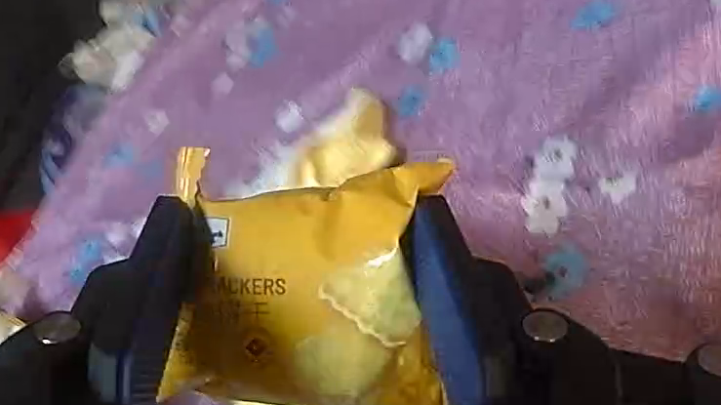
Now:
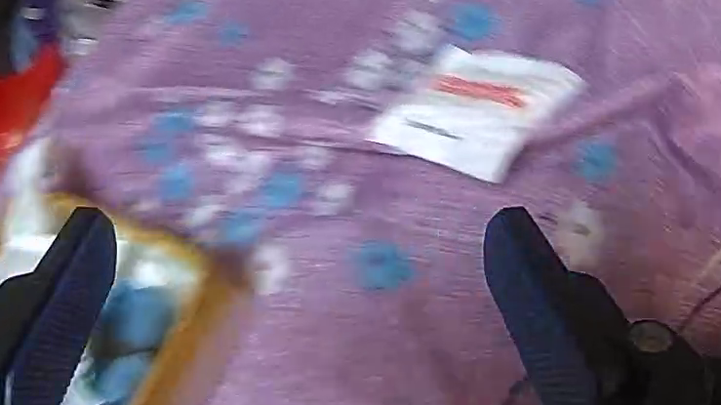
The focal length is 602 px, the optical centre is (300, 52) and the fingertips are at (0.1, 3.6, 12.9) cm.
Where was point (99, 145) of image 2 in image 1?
[44, 275]
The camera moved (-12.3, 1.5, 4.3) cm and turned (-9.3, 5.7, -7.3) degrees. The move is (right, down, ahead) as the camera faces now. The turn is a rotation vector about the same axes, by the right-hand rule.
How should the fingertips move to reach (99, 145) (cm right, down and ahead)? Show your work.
Same point in image 1: (44, 275)
Lens distortion: too large to triangulate
Estimated depth ≈ 36.3 cm
Right of the camera ≈ -12.8 cm
Down from the camera ≈ 5.9 cm
Offset = (right, down, depth) − fingertips = (-12.8, 5.9, 36.3) − (0.1, 3.6, 12.9) = (-12.9, 2.3, 23.4) cm
Between the fingers? no
